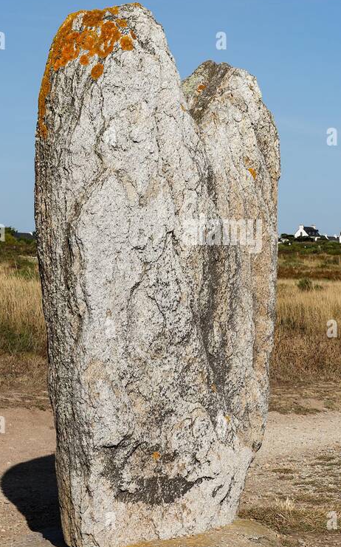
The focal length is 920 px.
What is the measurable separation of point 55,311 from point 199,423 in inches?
54.1

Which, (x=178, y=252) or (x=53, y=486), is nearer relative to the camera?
(x=178, y=252)

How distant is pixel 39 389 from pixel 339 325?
25.6 ft

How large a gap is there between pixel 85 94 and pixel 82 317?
1.54 m

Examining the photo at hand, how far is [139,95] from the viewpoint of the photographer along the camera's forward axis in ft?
21.3

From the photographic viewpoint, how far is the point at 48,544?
7131mm

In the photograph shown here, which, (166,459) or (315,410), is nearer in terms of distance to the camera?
(166,459)

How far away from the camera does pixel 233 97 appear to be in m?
7.95

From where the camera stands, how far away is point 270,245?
806 cm

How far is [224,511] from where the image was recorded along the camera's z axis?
724 centimetres

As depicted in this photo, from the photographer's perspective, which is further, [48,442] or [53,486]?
[48,442]

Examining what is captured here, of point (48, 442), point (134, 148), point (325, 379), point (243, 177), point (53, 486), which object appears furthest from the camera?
point (325, 379)

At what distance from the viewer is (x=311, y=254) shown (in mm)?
60317

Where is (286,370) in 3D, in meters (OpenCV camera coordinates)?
(2.03, 1.70, 16.11)

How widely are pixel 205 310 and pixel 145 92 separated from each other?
1.71 metres

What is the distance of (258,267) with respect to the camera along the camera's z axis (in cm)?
806

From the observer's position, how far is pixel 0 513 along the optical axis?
8.50 meters

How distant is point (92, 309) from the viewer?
6350 millimetres

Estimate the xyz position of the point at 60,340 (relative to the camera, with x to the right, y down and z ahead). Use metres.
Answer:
(-0.77, 0.47, 6.51)

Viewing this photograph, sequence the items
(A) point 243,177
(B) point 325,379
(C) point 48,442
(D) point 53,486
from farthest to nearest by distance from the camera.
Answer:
(B) point 325,379
(C) point 48,442
(D) point 53,486
(A) point 243,177

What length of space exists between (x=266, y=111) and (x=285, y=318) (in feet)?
38.2

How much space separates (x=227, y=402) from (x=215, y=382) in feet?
1.16

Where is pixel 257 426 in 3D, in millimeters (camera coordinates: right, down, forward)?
(735, 1294, 7795)
